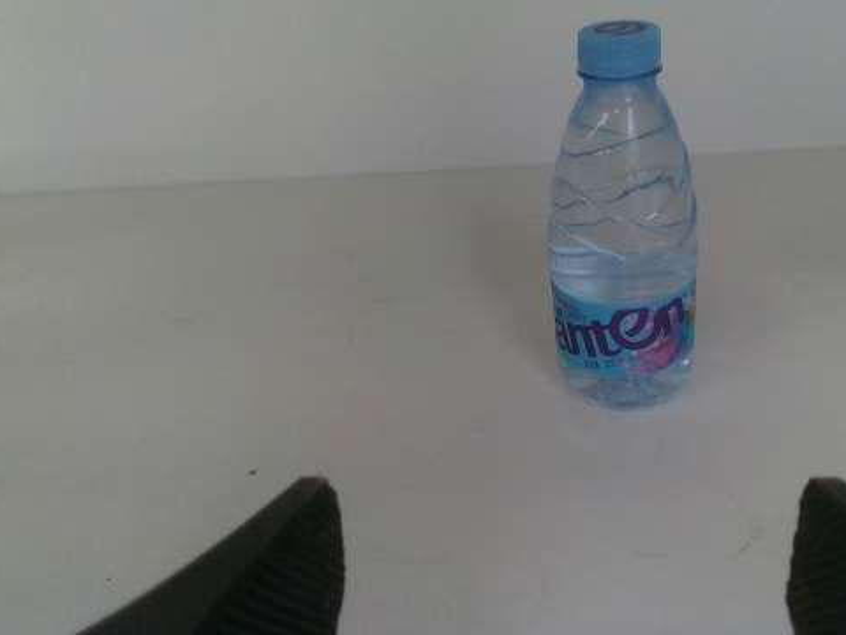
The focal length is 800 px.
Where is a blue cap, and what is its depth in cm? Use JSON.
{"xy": [619, 44], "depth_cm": 28.2}
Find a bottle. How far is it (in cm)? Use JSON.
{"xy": [623, 200], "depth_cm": 30.9}
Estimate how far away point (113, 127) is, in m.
0.640
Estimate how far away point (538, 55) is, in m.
0.585
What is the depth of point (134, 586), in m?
0.309
